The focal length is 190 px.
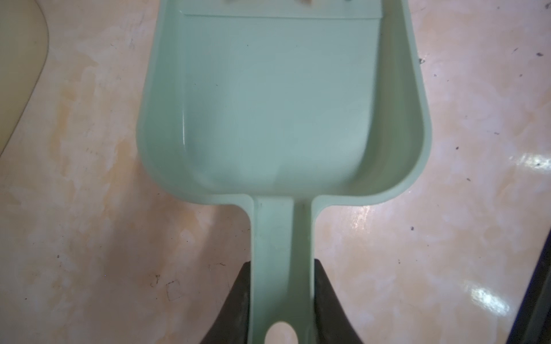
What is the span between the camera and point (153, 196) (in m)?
0.14

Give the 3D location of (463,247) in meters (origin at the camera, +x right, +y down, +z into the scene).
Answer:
(0.127, 0.053, 0.131)

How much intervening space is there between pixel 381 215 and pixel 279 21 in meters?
0.14

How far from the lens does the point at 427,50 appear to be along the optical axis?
130 millimetres

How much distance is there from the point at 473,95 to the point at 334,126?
98mm

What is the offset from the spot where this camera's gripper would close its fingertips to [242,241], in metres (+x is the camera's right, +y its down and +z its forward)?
(-0.024, 0.000, 0.042)

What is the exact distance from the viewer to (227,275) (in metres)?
0.14

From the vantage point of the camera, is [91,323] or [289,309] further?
[91,323]

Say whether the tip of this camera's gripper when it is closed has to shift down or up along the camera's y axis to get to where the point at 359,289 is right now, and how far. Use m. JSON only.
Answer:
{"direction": "down", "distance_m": 0.031}

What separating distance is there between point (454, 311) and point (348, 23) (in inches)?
7.78

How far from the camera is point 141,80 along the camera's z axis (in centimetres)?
13.7

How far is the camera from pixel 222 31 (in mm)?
130

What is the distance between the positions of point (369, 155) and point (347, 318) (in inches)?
3.43

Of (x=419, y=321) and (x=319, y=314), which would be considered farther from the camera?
(x=419, y=321)

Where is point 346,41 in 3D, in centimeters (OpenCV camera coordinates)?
(4.6, -7.7, 12.8)

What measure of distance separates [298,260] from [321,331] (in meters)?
0.02

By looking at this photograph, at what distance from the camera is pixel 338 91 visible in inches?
4.99

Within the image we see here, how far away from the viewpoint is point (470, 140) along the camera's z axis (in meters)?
0.13

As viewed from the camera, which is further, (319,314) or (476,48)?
(476,48)

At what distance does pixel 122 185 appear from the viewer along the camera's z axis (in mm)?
139

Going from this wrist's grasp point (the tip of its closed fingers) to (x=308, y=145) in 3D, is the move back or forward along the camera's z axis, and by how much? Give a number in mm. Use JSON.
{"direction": "forward", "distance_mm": 32}

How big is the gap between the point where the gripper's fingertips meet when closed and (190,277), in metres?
0.08

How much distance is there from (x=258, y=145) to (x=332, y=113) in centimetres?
5.2

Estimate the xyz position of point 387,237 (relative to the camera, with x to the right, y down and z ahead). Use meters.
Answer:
(0.076, 0.047, 0.133)

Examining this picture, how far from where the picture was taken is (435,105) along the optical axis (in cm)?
13.0
